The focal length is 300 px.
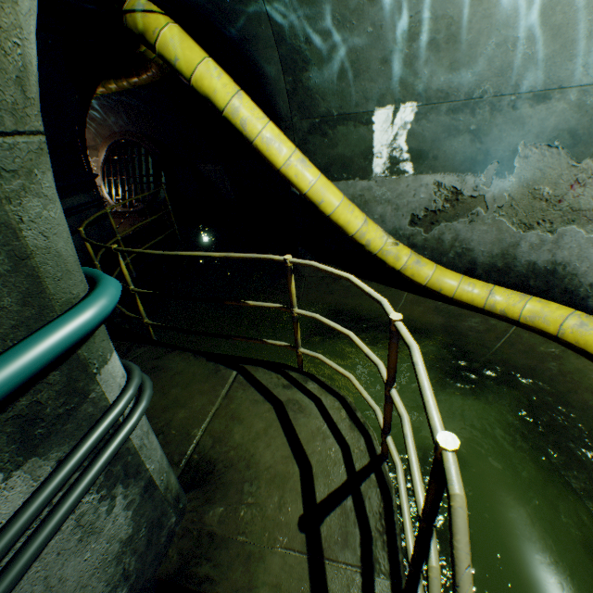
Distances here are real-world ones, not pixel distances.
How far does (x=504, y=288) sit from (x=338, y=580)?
4.18m

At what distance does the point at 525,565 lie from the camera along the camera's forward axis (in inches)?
92.3

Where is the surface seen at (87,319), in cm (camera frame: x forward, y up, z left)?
(109, -8, 77)

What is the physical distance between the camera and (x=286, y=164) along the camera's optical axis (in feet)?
13.3

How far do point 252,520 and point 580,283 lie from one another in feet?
14.7

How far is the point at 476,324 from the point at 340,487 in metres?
3.56

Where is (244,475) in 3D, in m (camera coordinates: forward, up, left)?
(2.18, -1.32, 0.38)

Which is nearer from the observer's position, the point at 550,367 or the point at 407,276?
the point at 550,367

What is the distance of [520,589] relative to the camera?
223 cm

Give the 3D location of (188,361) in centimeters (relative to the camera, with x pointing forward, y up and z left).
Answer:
(334, -74, 122)

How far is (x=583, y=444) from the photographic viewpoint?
117 inches

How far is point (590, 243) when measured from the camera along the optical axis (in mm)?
3469

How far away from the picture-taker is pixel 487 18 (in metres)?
3.10

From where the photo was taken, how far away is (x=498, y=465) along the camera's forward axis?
301cm

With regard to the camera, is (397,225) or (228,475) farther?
(397,225)

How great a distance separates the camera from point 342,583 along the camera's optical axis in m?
1.62

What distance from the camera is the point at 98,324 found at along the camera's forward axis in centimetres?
115

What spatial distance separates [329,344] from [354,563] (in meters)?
3.30

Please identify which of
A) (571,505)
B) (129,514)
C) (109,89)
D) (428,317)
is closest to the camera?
(129,514)

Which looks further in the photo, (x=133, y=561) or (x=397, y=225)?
(x=397, y=225)

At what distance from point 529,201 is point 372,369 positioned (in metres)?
3.02

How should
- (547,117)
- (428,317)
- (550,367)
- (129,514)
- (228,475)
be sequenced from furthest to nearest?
(428,317)
(550,367)
(547,117)
(228,475)
(129,514)

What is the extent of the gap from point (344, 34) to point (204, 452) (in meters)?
4.88
